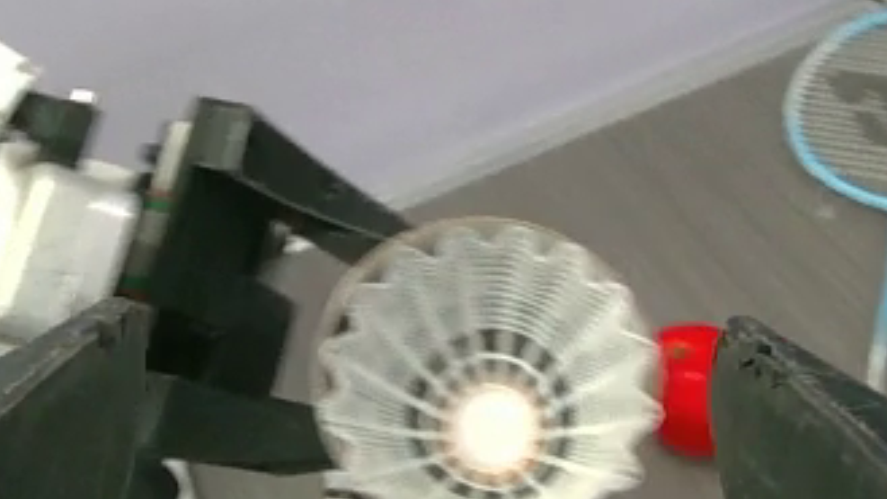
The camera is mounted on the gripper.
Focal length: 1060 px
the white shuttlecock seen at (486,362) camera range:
22 cm.
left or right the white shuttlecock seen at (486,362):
Right.
